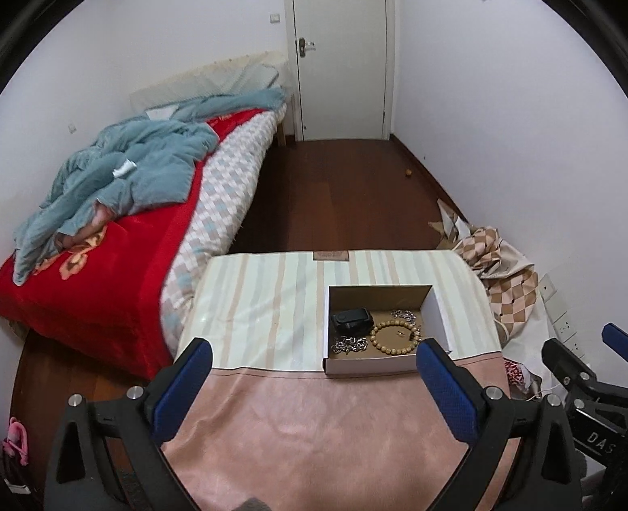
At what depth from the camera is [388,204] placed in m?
1.412

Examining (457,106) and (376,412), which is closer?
(376,412)

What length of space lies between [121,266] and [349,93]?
7.214ft

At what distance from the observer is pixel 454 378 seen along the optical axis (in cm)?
7.4

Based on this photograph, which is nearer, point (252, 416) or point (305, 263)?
point (252, 416)

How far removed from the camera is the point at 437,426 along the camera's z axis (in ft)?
0.869

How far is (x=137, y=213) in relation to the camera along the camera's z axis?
60.3 centimetres

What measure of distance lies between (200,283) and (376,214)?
1.093m

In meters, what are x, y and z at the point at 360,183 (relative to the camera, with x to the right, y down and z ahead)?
(0.309, -0.481, 1.590)

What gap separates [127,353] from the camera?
443mm

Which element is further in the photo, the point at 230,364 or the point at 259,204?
the point at 259,204

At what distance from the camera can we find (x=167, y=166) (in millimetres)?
636

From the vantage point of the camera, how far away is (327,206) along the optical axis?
4.623 feet

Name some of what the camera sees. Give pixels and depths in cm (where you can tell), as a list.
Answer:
- black case [350, 319]: 34.9 cm
- desk [269, 300]: 44.0 cm
- silver chain [348, 344]
- wooden bead bracelet [396, 336]
- open cardboard box [436, 312]: 34.2 cm

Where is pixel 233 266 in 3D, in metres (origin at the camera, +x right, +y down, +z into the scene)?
(-0.170, 0.021, 0.504)

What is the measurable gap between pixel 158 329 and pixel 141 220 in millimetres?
350

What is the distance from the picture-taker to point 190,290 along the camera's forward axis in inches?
18.00

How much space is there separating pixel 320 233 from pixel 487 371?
3.329 feet
